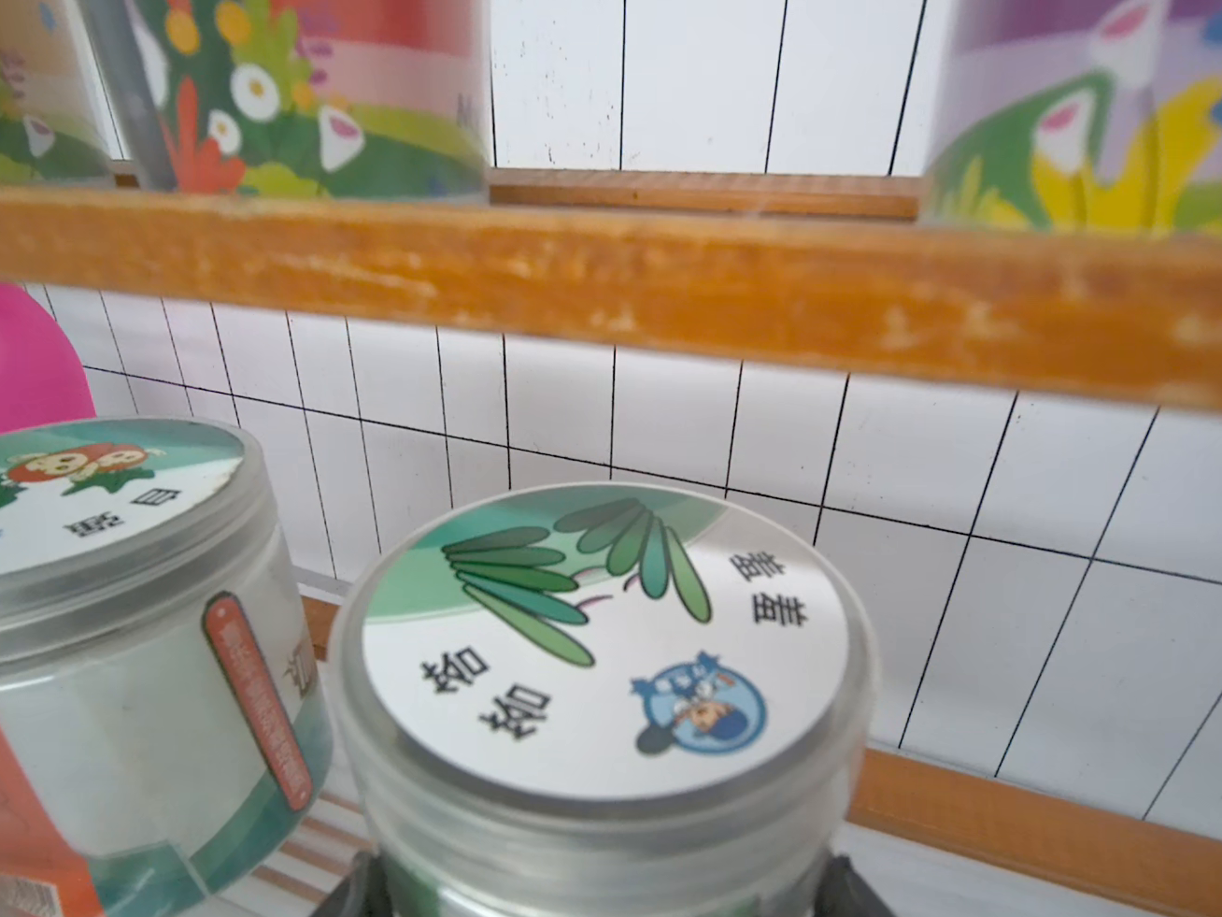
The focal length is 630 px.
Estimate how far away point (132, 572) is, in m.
0.117
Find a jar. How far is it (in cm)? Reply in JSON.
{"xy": [300, 92], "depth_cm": 7.9}
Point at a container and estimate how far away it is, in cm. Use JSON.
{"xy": [604, 652], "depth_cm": 9.3}
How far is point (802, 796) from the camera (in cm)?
8.3
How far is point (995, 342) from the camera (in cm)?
4.1
